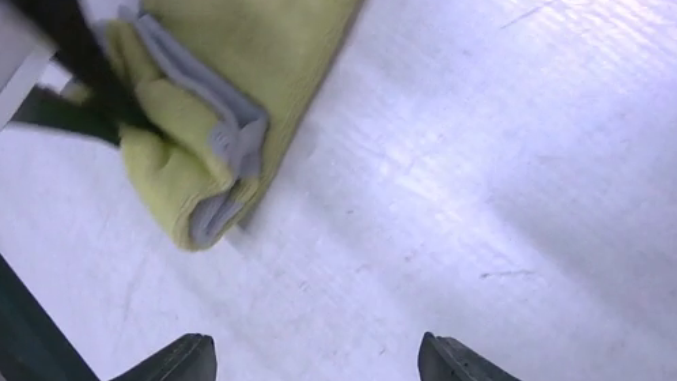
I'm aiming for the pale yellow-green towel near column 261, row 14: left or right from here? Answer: Left.
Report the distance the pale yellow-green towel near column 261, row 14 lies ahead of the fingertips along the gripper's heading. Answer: 17.8 centimeters.
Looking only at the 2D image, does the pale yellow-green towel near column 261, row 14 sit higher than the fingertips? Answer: Yes.
